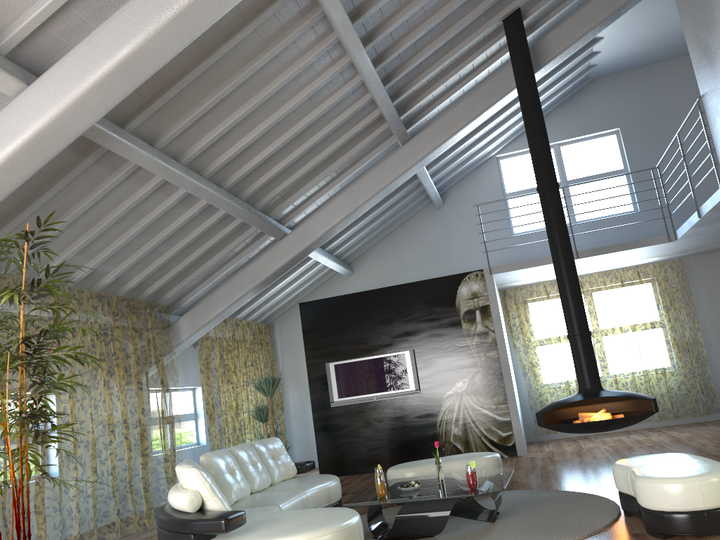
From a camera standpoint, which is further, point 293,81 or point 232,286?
point 232,286

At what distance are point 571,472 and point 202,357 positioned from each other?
40.6 feet

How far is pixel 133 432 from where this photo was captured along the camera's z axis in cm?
1093

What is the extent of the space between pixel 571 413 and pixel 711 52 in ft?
12.6

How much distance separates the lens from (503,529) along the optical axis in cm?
435

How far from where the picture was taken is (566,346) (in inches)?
589

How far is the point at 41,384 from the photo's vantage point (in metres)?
4.04

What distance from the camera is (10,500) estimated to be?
8513mm

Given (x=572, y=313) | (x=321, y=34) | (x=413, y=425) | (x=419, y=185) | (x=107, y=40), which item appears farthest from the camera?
(x=419, y=185)

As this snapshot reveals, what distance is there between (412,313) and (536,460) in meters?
2.61

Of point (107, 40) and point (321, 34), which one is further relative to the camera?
point (321, 34)

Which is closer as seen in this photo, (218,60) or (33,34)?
(33,34)

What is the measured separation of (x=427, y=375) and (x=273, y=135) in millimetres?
4204

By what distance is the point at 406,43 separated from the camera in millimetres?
6386

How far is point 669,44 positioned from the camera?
9822 mm

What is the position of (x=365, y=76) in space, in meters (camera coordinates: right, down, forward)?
(0.06, -1.89, 6.08)

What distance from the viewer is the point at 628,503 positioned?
166 inches

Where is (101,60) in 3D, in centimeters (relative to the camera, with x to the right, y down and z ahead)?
(-157, -127, 378)

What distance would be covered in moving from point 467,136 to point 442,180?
107cm

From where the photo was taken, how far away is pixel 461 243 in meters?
10.8

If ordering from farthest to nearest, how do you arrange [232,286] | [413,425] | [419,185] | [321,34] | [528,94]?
[419,185] → [413,425] → [232,286] → [528,94] → [321,34]

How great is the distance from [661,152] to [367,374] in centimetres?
600

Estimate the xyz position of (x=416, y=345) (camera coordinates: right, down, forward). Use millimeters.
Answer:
(817, 1091, 8999)
